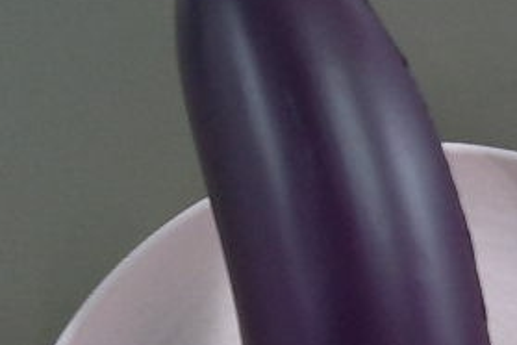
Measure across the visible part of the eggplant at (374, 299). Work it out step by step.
Physical size ≈ 3.3 cm
Endpoints: (240, 323), (476, 282)
Apparent size = √((476 − 240)² + (323 − 282)²) = 240 px
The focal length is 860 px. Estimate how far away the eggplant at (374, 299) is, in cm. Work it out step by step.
Distance = focal length × physical size / apparent size = 860 × 3.3 / 240 = 11.8 cm
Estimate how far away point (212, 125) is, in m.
0.12
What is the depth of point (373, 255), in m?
0.11
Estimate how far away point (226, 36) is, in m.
0.12
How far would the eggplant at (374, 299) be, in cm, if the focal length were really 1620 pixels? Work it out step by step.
Distance = focal length × physical size / apparent size = 1620 × 3.3 / 240 = 22.3 cm
